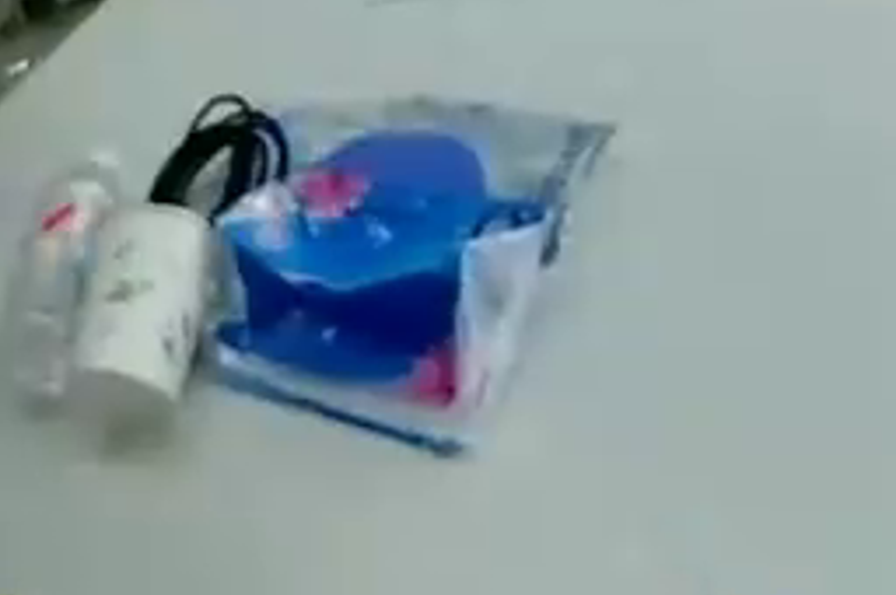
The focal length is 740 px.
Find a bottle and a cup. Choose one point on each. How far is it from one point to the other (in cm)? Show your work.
Bottle: at (61, 236), depth ≈ 36.7 cm
Cup: at (148, 295), depth ≈ 30.4 cm
Gap across the image ≈ 7.5 cm
Depth gap = 36.7 − 30.4 = 6.3 cm
Straight-line distance = √(gap across the image² + depth gap²) = √(7.5² + 6.3²) = 9.8 cm
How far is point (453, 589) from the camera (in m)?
0.226
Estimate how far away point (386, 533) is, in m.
0.249
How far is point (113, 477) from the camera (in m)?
0.311
